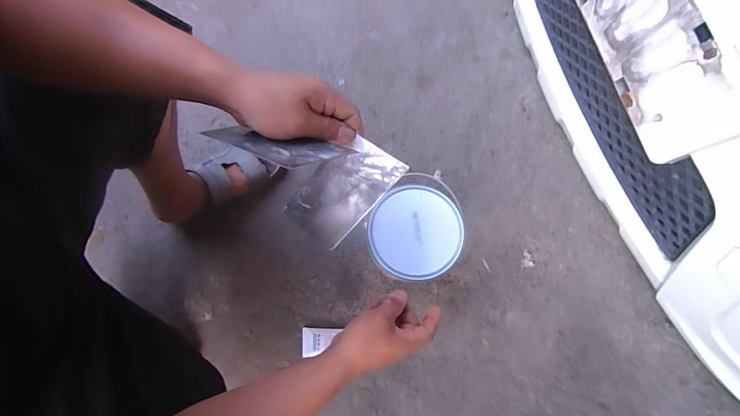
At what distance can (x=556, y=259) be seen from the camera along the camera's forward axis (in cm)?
71.9

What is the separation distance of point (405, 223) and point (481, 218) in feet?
0.805

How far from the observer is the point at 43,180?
0.412 m

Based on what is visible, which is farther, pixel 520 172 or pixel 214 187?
pixel 520 172

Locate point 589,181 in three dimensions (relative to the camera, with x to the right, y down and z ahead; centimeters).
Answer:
(45.1, -5.5, 71.8)

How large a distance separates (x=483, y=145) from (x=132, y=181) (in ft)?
2.479

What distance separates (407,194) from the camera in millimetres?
579

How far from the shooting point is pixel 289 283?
71.0cm

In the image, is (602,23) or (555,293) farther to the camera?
(555,293)

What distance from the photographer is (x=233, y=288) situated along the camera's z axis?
725 mm

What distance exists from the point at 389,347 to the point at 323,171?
21.2 centimetres

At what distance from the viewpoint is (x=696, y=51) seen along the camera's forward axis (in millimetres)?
461

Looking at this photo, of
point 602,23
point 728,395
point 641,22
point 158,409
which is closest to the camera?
point 158,409

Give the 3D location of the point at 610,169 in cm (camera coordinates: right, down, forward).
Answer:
(48.0, -7.6, 70.1)

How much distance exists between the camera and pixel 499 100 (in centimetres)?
80.3

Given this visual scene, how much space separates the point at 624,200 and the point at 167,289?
948 mm

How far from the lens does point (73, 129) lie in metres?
0.419

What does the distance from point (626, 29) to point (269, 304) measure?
77.5 cm

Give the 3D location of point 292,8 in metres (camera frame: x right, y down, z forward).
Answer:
(-0.189, -0.484, 0.852)

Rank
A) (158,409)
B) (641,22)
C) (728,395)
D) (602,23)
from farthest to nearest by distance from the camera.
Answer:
(728,395)
(602,23)
(641,22)
(158,409)

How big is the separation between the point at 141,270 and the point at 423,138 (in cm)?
67.3

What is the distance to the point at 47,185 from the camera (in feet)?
1.361

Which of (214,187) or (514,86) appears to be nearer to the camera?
(214,187)
